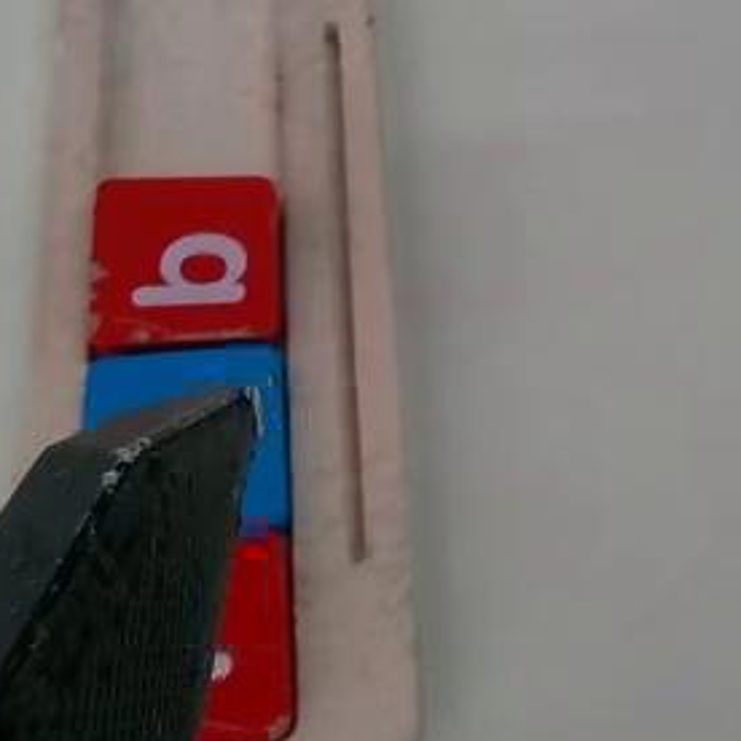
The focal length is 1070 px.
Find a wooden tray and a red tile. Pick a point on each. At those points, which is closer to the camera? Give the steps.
Wooden tray: pixel (213, 55), depth ≈ 20.3 cm
Red tile: pixel (183, 248), depth ≈ 17.6 cm
Comparison: 17.6 < 20.3
Closer to the camera: red tile
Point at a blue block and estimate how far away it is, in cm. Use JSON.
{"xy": [135, 382], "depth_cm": 16.6}
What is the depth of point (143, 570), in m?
0.074
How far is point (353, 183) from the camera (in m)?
0.190
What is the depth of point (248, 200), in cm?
18.0
